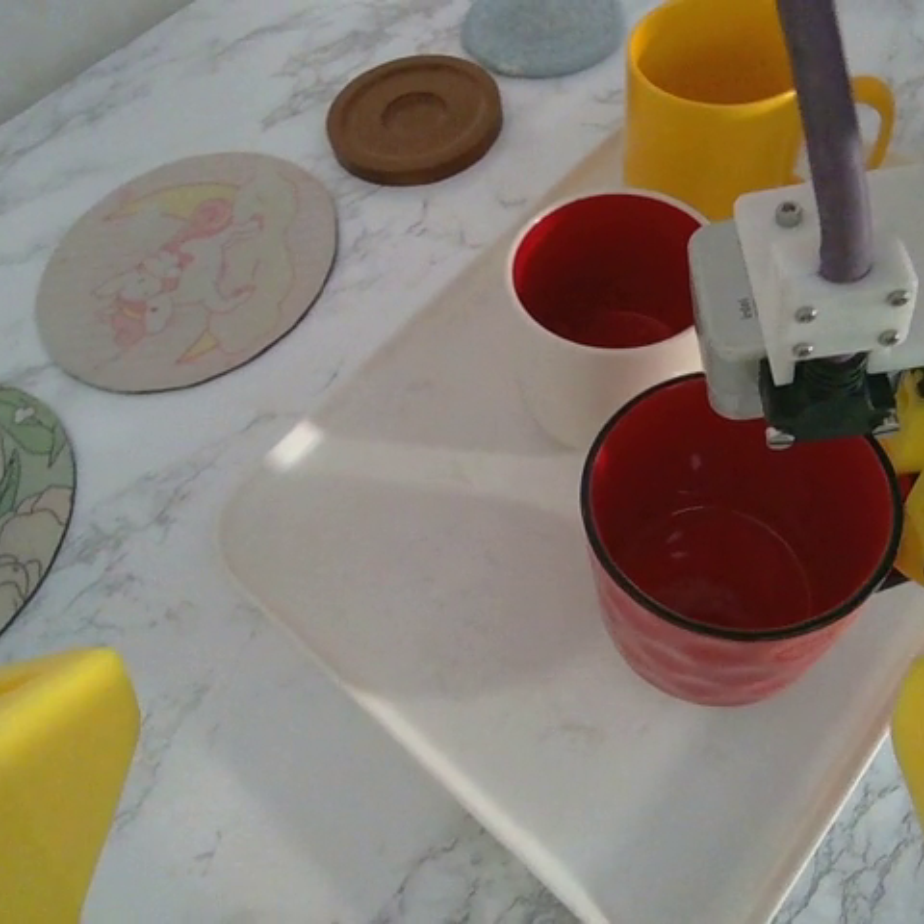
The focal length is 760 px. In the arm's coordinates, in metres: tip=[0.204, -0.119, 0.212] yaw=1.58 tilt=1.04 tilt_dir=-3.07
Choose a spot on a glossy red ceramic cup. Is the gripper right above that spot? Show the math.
Glossy red ceramic cup: pixel (740, 549)
Spot straight below the gripper: (570, 817)
Error right in the image ≈ 0.068 m
Error up in the image ≈ 0.092 m
Image right, in the arm's axes = (cos(yaw), sin(yaw)) = (cos(1.58), sin(1.58)) = (-0.009, 1.000)
Image up, in the arm's axes = (-sin(yaw), cos(yaw)) = (-1.000, -0.009)
Move = error right × image right + error up × image up = 0.068 × (-0.009, 1.000) + 0.092 × (-1.000, -0.009) = (-0.093, 0.067) m
Target = tip + move = (0.204, -0.119) + (-0.093, 0.067) = (0.111, -0.052) m
Length of the move = √((-0.093)² + 0.067²) = 0.115 m
Lined up (within 0.02 m)? 0.115 ≥ 0.02, so no
